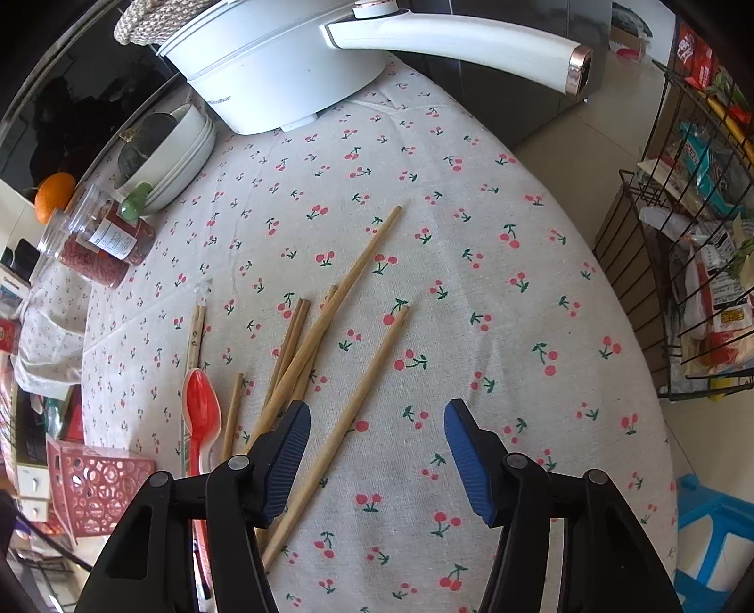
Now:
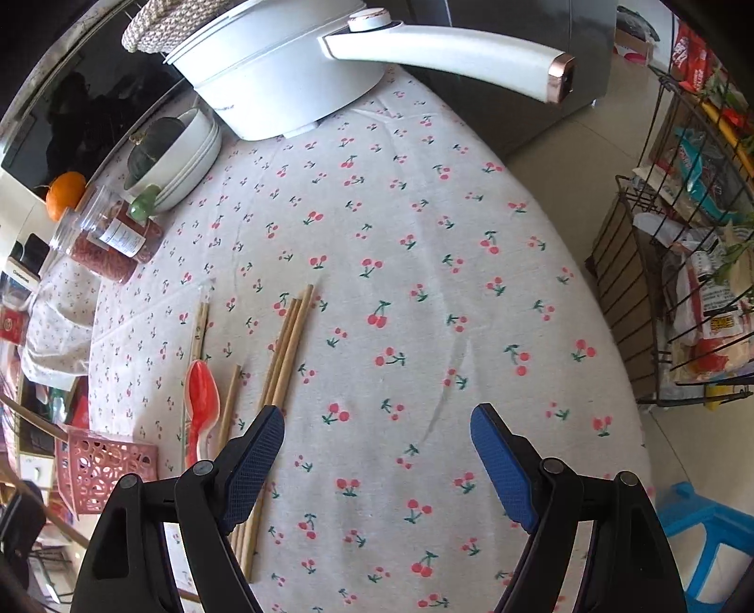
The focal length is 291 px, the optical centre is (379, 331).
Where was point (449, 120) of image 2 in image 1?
[457, 111]
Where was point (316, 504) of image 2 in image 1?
[334, 521]
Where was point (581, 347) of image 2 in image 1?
[607, 344]
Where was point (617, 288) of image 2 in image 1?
[622, 282]
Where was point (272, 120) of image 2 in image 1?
[269, 112]
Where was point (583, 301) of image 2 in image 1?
[606, 296]
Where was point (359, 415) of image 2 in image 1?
[379, 425]
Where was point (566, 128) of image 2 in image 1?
[563, 123]
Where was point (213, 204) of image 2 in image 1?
[208, 201]
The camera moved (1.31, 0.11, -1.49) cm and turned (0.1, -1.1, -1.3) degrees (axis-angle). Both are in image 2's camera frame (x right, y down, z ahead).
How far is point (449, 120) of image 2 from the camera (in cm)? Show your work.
Same point in image 1: (457, 111)
Lens distortion: too large to triangulate
Estimated depth ≈ 21.7 cm
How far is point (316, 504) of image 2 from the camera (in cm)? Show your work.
Same point in image 1: (334, 521)
Lens distortion: too large to triangulate
Estimated depth ≈ 15.3 cm
